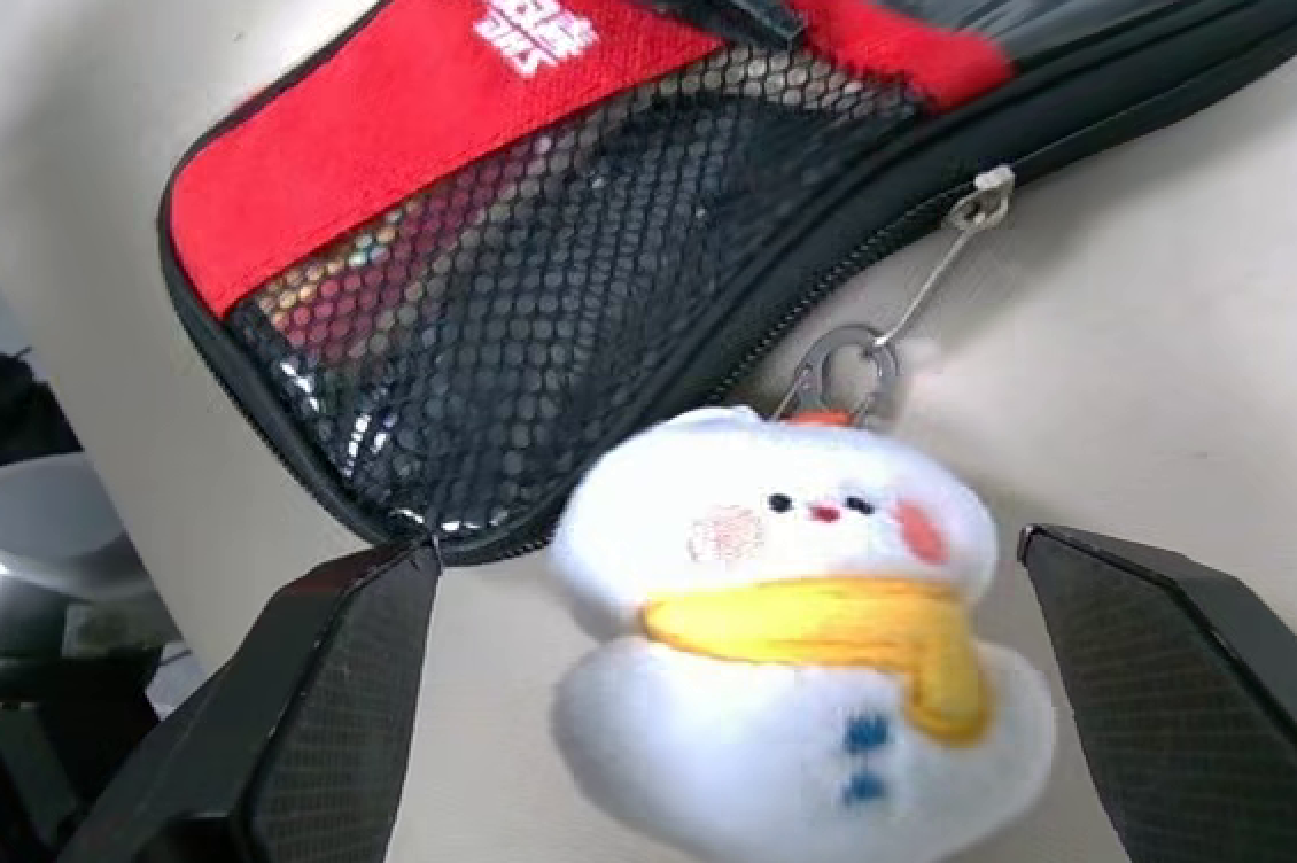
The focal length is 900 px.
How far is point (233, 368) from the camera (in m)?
0.152
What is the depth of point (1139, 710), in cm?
8.0
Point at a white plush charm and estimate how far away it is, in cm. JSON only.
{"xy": [793, 710], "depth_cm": 8.0}
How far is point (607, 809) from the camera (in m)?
0.085
